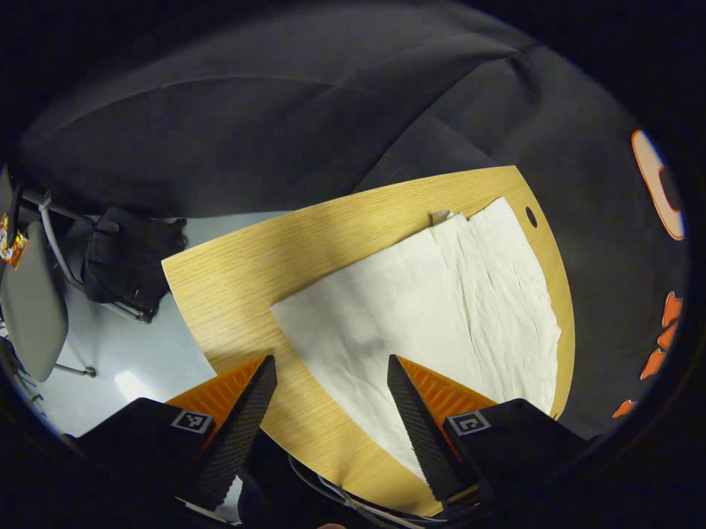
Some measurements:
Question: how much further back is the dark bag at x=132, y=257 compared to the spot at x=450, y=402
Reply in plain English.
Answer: Just about 366 millimetres.

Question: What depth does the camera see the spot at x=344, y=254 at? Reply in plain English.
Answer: It's 206 millimetres away.

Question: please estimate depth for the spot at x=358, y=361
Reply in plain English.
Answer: Approximately 180 millimetres.

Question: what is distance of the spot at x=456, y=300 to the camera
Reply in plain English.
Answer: Around 244 millimetres.

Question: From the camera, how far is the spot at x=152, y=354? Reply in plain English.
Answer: Roughly 599 millimetres.

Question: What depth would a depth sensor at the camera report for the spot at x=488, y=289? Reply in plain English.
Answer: 280 millimetres.

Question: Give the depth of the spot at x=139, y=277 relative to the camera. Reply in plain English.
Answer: Depth: 512 millimetres.

